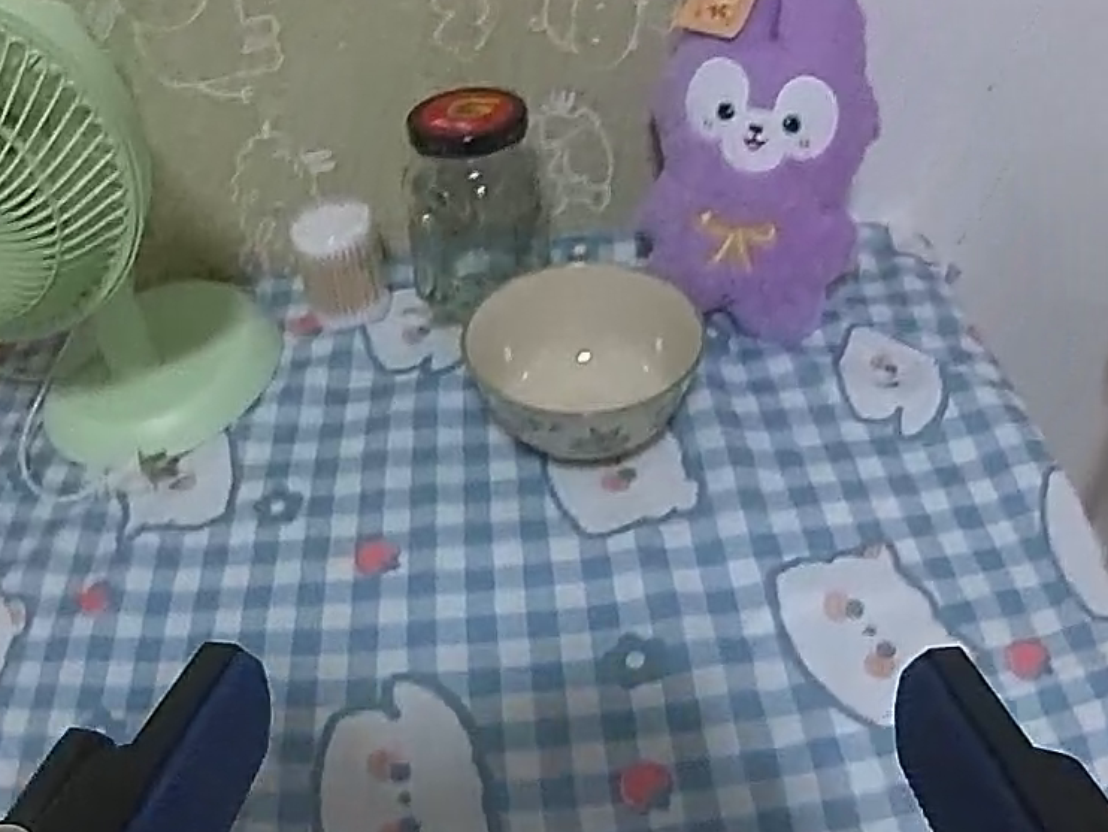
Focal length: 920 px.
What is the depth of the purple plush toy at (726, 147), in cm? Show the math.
Actual size ≈ 12.1 cm
Edges: (656, 133), (852, 172)
Apparent size = √((852 − 656)² + (172 − 133)²) = 200 px
Distance = focal length × actual size / apparent size = 920 × 12.1 / 200 = 55.7 cm
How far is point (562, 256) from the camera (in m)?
0.640
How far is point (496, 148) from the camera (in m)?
0.506
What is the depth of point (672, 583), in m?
0.439
